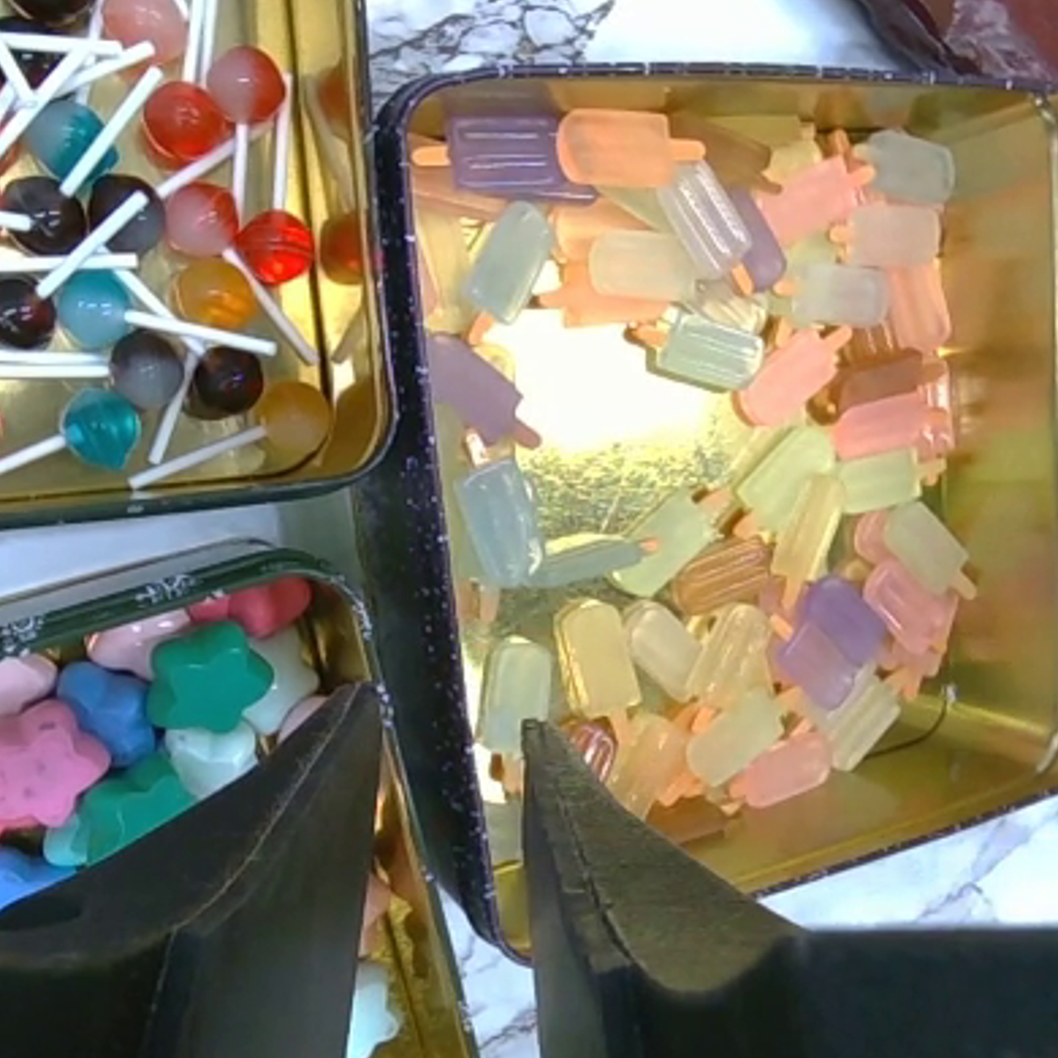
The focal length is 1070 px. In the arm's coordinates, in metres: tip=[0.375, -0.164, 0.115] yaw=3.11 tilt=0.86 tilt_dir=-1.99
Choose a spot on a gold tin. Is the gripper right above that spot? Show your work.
Gold tin: at (999, 733)
Where the gripper would land: (299, 670)
Gap right in the image ≈ 0.191 m
Gap up in the image ≈ -0.029 m
Image right, in the arm's axes = (cos(yaw), sin(yaw)) = (cos(3.11), sin(3.11)) = (-1.000, 0.032)
Image up, in the arm's axes = (-sin(yaw), cos(yaw)) = (-0.032, -1.000)
Move = gap right · image right + gap up · image up = 0.191 · (-1.000, 0.032) + (-0.029) · (-0.032, -1.000) = (-0.190, 0.035) m
New position = tip + move = (0.375, -0.164) + (-0.190, 0.035) = (0.185, -0.129) m
Length of the move = √((-0.190)² + 0.035²) = 0.193 m
Lined up (within 0.02 m)? 0.193 ≥ 0.02, so no
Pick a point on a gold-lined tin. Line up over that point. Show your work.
Gold-lined tin: at (294, 1)
Where the gripper would land: (299, 670)
Gap right in the image ≈ 0.003 m
Gap up in the image ≈ 0.134 m
Image right, in the arm's axes = (cos(yaw), sin(yaw)) = (cos(3.11), sin(3.11)) = (-1.000, 0.032)
Image up, in the arm's axes = (-sin(yaw), cos(yaw)) = (-0.032, -1.000)
Move = gap right · image right + gap up · image up = 0.003 · (-1.000, 0.032) + 0.134 · (-0.032, -1.000) = (-0.007, -0.134) m
New position = tip + move = (0.375, -0.164) + (-0.007, -0.134) = (0.368, -0.298) m
Length of the move = √((-0.007)² + (-0.134)²) = 0.134 m
Lined up to begin with (within 0.02 m)? 0.134 ≥ 0.02, so no
